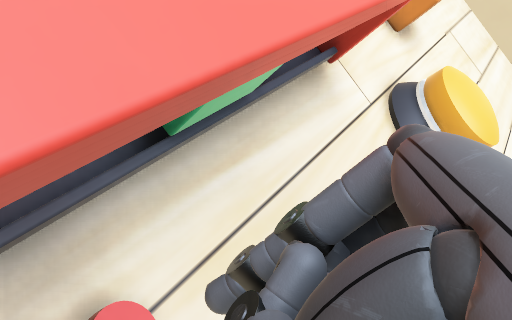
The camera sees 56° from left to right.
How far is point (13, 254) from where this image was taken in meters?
0.227

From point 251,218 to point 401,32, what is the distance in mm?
490

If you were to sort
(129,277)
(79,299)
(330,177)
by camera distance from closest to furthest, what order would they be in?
1. (79,299)
2. (129,277)
3. (330,177)

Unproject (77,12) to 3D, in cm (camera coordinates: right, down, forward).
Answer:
(-3.7, -3.0, 9.8)

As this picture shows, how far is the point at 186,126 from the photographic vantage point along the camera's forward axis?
274 mm

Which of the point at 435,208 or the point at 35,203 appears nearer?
the point at 435,208

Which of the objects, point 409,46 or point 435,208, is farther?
point 409,46

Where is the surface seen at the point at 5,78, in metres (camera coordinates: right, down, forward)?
(-0.042, -0.014, 0.081)

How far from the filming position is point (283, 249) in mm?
129

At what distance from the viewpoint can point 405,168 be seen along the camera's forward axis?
102mm

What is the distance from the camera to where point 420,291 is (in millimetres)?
74

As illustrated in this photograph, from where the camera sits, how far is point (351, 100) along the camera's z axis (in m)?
0.512

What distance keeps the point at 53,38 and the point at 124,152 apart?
0.185 metres

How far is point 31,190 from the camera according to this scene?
0.314 feet

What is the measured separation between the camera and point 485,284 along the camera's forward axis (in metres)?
0.069

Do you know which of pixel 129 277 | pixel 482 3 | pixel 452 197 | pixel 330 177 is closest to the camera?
pixel 452 197

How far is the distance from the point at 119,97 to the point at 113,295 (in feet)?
0.592

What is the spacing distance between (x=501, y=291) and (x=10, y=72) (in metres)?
0.084

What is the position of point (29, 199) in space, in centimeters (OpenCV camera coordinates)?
(-10.7, 1.9, 22.5)

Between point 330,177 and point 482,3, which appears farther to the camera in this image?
point 482,3

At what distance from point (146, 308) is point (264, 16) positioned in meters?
0.177

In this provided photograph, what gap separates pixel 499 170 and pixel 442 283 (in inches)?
1.01

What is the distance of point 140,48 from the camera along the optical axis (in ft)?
0.344
